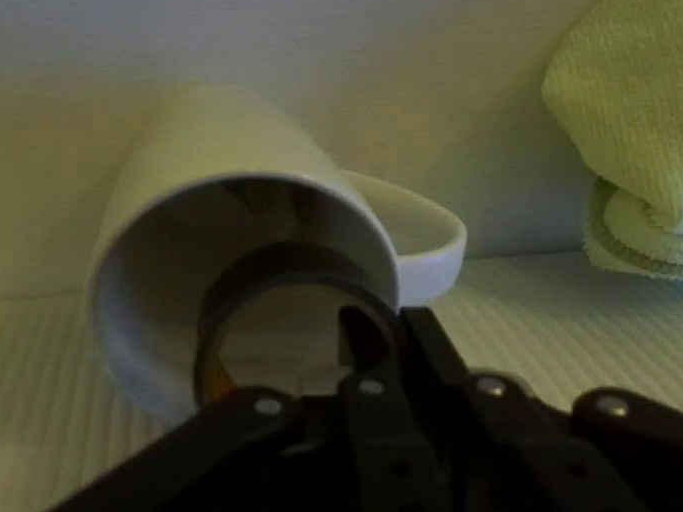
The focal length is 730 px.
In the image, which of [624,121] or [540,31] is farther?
[540,31]

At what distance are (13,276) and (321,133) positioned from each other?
0.448ft

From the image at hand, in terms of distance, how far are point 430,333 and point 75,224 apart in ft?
0.582

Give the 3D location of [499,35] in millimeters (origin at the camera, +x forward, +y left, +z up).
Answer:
(279, -57, 81)

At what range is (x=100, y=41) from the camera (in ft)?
0.811

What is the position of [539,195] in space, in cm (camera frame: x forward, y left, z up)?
(31.9, -8.2, 2.5)

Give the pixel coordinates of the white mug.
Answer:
(222,139)

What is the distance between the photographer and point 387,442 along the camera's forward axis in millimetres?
106

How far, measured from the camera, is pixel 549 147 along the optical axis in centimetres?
30.8

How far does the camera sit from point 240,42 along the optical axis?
25.8 centimetres

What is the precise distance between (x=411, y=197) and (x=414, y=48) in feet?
0.180

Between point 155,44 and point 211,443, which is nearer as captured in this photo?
point 211,443

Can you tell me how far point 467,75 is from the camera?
0.931 ft

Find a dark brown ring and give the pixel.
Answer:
[303,265]

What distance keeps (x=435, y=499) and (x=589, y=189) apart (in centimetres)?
25.3

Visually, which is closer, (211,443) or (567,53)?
(211,443)

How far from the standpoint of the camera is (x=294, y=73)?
0.268 metres

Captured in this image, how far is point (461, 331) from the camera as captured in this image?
28.4 cm

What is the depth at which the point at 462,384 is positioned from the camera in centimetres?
13.3
